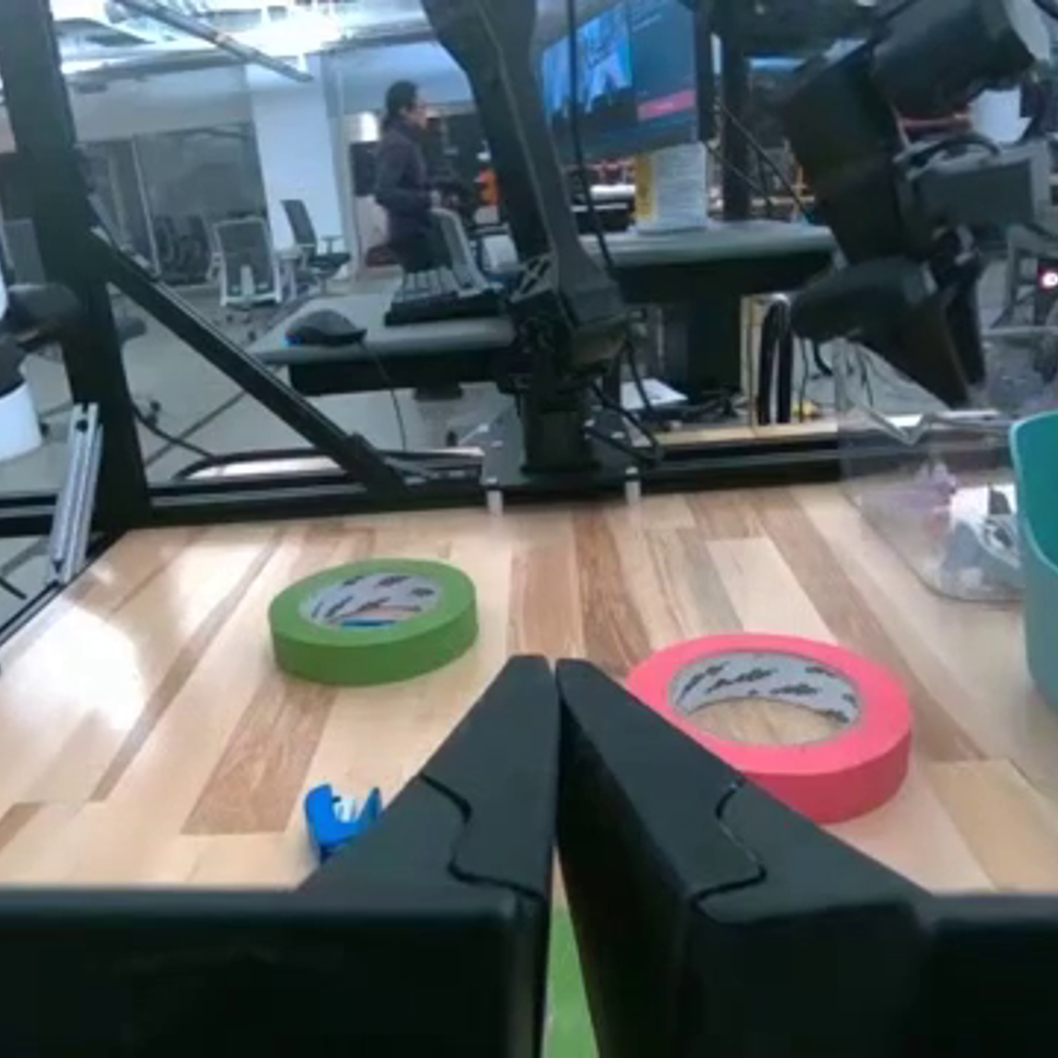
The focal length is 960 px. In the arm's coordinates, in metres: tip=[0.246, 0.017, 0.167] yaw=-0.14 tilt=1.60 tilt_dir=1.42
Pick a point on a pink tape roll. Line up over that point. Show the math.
Pink tape roll: pixel (836, 777)
Where the gripper would land: below the image
Gap right in the image ≈ 0.118 m
Gap up in the image ≈ 0.212 m
Image right, in the arm's axes = (cos(yaw), sin(yaw)) = (cos(-0.14), sin(-0.14)) = (0.990, -0.140)
Image up, in the arm's axes = (-sin(yaw), cos(yaw)) = (0.140, 0.990)
Move = gap right · image right + gap up · image up = 0.118 · (0.990, -0.140) + 0.212 · (0.140, 0.990) = (0.146, 0.193) m
New position = tip + move = (0.246, 0.017) + (0.146, 0.193) = (0.392, 0.210) m
Length of the move = √(0.146² + 0.193²) = 0.242 m
Lined up before moving (within 0.02 m)? 0.242 ≥ 0.02, so no
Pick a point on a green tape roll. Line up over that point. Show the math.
Green tape roll: pixel (374, 621)
Where the gripper would land: below the image
Gap right in the image ≈ -0.072 m
Gap up in the image ≈ 0.383 m
Image right, in the arm's axes = (cos(yaw), sin(yaw)) = (cos(-0.14), sin(-0.14)) = (0.990, -0.140)
Image up, in the arm's axes = (-sin(yaw), cos(yaw)) = (0.140, 0.990)
Move = gap right · image right + gap up · image up = -0.072 · (0.990, -0.140) + 0.383 · (0.140, 0.990) = (-0.018, 0.389) m
New position = tip + move = (0.246, 0.017) + (-0.018, 0.389) = (0.228, 0.406) m
Length of the move = √((-0.018)² + 0.389²) = 0.389 m
Lined up before moving (within 0.02 m)? 0.389 ≥ 0.02, so no
